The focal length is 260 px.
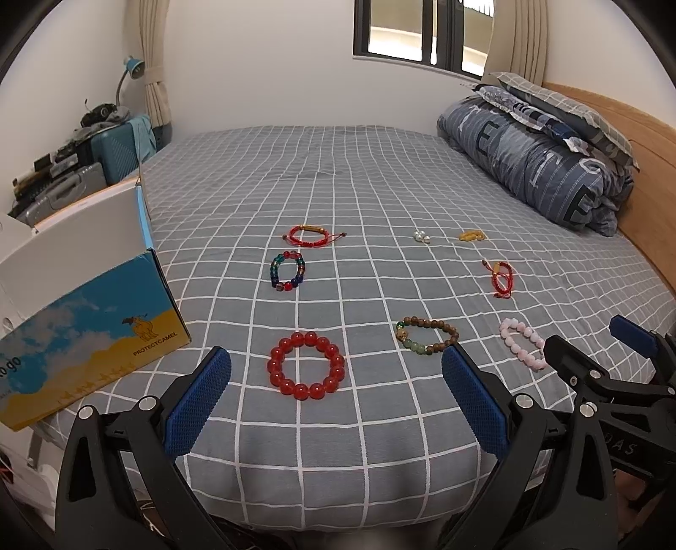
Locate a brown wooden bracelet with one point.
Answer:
(427, 336)

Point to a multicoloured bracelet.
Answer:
[288,270]

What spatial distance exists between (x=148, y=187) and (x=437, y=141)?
1237 mm

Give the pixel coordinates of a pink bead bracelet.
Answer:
(522, 344)

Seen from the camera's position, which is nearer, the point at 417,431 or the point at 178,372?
the point at 417,431

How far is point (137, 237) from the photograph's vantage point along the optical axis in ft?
1.06

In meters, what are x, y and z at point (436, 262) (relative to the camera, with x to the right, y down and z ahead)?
(0.146, -0.023, 0.360)

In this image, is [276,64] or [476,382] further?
[276,64]

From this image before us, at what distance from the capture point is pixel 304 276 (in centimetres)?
32.6

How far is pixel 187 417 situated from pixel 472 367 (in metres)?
0.10

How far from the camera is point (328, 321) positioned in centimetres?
27.3

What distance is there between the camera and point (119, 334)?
16.9 centimetres

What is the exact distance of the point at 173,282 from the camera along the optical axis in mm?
303

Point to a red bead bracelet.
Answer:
(306, 366)

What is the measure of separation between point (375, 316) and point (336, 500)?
190 mm

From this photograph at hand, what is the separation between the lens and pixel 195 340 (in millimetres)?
237

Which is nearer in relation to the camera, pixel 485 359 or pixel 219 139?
pixel 485 359

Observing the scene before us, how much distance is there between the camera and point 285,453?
161 millimetres

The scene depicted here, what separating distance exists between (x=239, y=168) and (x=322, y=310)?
0.67 meters

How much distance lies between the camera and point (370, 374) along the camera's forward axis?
0.22 metres

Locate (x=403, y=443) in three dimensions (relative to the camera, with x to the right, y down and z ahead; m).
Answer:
(0.052, 0.128, 0.168)
